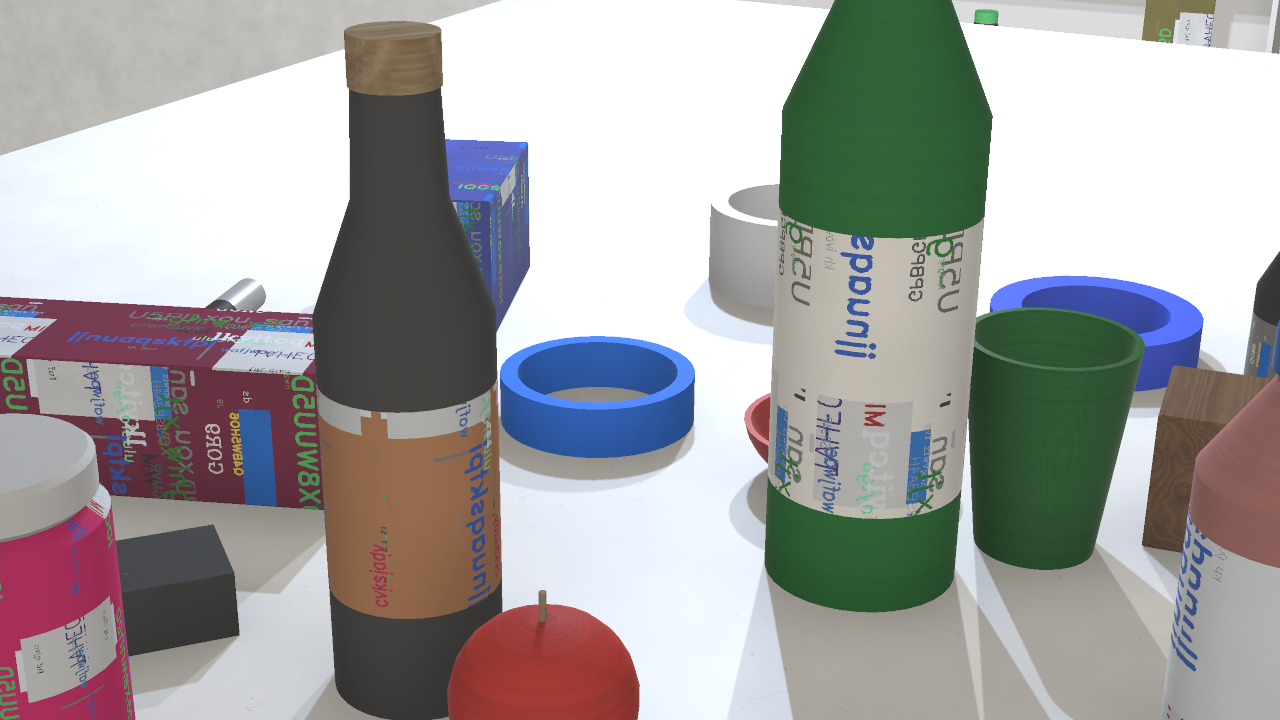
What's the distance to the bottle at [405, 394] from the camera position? 57 cm
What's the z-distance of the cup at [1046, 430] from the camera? 68 cm
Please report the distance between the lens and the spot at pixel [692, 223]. 114 cm
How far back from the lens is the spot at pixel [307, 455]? 75 cm
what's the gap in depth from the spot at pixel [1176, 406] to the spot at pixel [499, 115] 68 cm
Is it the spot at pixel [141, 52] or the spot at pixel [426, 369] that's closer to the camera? The spot at pixel [426, 369]
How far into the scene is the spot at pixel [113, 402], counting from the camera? 75 cm
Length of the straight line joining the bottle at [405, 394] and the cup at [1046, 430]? 26 cm
